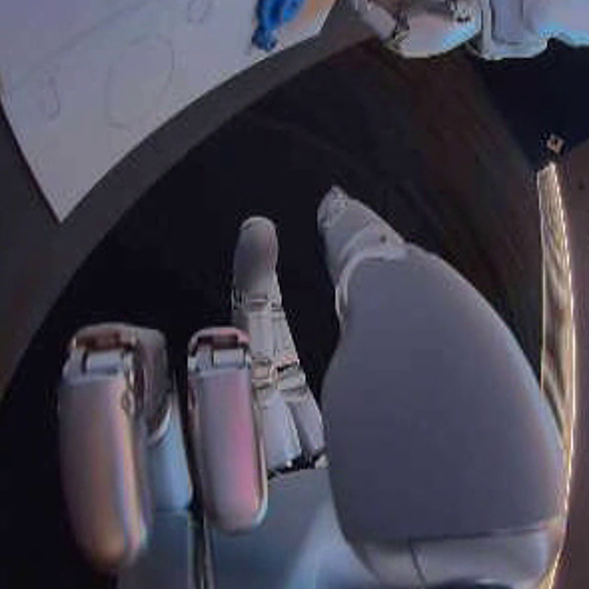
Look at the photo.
Q1. Farther one, point (232, 56) or point (194, 48)?
A1. point (232, 56)

Q2. From where this photo was taken, how far away is point (174, 146)? Roughly is fine.
A2. 28 cm

Q3. Could you work out the distance between point (194, 48) and point (174, 146)? Roughly is fine.
A3. 11 cm

Q4. What distance is point (212, 80) from the camera at? Roughly is fine.
A4. 24 cm

Q5. Estimate the camera's range to point (232, 28). Roughly is fine.
A5. 20 cm

Q6. Point (214, 86) is how far from the camera? Roughly is fine.
A6. 25 cm

Q7. Distance between point (140, 148) and point (232, 28) please
Roughly is fine.
A7. 12 cm

